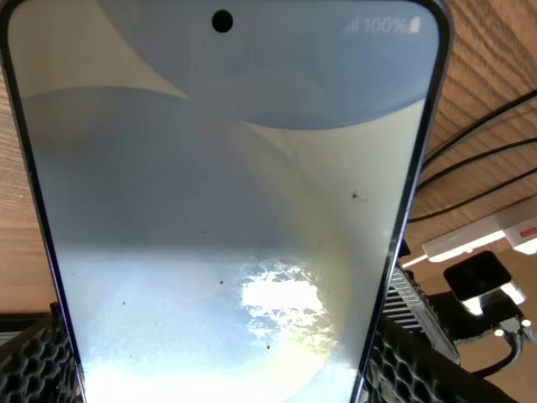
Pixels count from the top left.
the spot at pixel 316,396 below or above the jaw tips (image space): below
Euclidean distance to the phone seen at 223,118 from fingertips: 6 centimeters
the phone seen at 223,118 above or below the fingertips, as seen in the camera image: above
